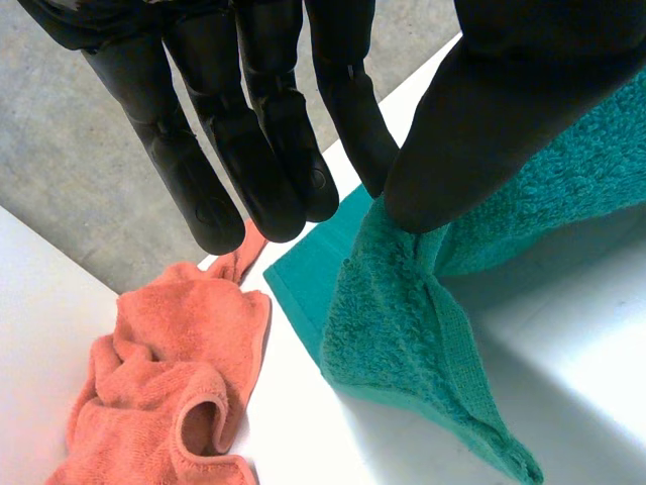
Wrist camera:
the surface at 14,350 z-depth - 0.425 m
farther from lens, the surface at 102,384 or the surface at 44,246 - the surface at 44,246
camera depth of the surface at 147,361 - 0.384 m
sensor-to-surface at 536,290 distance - 0.216 m
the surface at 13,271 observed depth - 0.510 m
